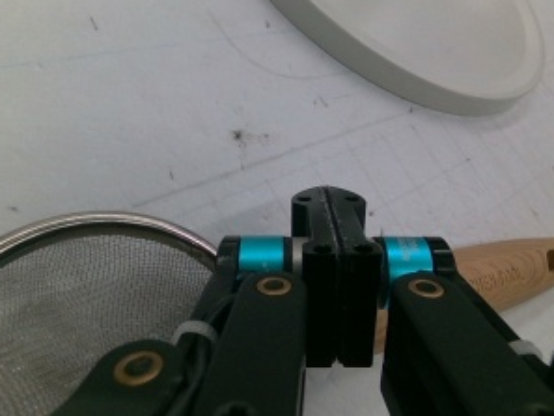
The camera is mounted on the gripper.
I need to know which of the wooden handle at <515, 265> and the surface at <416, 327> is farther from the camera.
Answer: wooden handle at <515, 265>
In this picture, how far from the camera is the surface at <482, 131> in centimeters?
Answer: 19.4
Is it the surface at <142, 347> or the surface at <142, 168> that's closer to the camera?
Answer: surface at <142, 347>
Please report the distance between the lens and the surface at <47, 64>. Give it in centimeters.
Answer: 11.6
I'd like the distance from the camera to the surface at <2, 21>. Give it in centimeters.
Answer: 11.6
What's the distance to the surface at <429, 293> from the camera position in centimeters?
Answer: 6.7
